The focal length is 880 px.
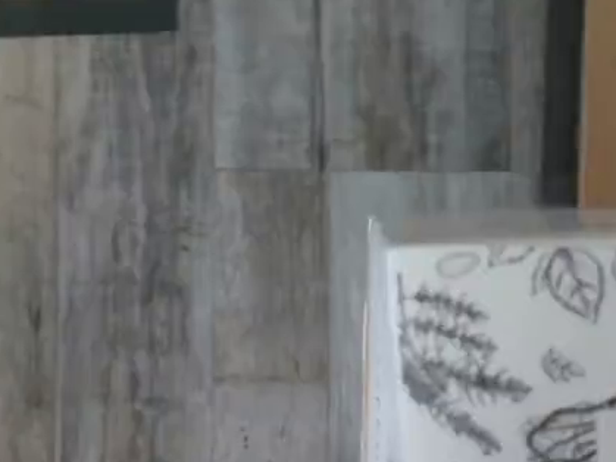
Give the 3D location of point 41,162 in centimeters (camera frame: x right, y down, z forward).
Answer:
(-12.1, -3.1, 41.5)

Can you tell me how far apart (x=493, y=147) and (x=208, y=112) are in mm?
131

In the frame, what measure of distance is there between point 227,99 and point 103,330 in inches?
4.71

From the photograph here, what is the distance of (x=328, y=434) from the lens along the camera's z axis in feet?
1.334

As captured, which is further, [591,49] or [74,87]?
[74,87]

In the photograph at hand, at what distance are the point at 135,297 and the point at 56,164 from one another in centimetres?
7.1

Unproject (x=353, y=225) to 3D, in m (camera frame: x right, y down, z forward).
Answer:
(0.021, -0.002, 0.404)

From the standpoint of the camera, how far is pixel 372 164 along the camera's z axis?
40.2 centimetres

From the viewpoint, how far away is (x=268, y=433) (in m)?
0.408

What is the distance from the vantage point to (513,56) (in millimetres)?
397

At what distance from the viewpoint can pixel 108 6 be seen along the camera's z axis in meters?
0.410

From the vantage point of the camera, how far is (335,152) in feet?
1.323

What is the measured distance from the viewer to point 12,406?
0.418 m

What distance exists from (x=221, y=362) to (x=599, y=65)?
0.209 metres

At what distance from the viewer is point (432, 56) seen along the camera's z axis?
1.310 ft

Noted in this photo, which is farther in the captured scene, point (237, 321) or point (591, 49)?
point (237, 321)

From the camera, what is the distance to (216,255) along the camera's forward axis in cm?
40.8

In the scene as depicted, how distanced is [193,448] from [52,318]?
0.288ft

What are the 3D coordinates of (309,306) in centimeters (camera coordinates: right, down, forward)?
(0.1, 3.5, 40.6)

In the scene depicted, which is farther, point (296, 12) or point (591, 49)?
point (296, 12)

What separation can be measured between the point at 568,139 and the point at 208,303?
180 millimetres
